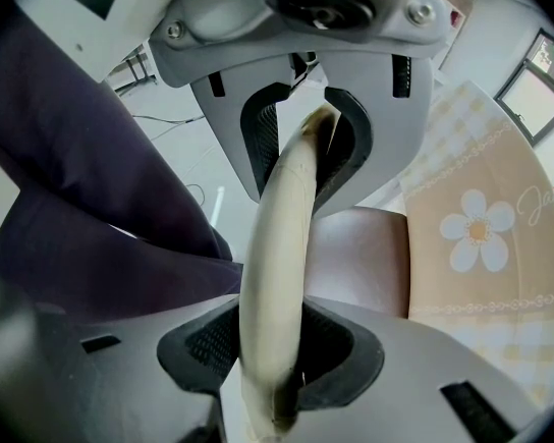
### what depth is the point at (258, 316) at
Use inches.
2.8 in

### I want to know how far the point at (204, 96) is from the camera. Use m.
0.065 m

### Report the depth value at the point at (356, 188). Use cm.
9.1 cm

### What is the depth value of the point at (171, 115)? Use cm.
102.3 cm

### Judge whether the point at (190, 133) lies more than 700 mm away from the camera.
yes

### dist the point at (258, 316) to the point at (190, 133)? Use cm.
131.1 cm

